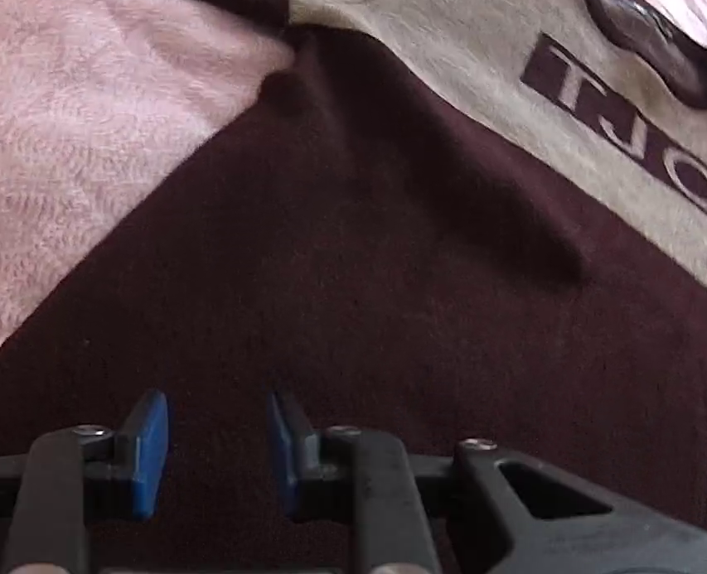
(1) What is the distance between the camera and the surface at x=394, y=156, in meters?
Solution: 0.25 meters.
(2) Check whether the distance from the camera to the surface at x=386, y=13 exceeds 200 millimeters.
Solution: Yes.
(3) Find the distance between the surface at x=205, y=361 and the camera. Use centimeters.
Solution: 18 centimeters.
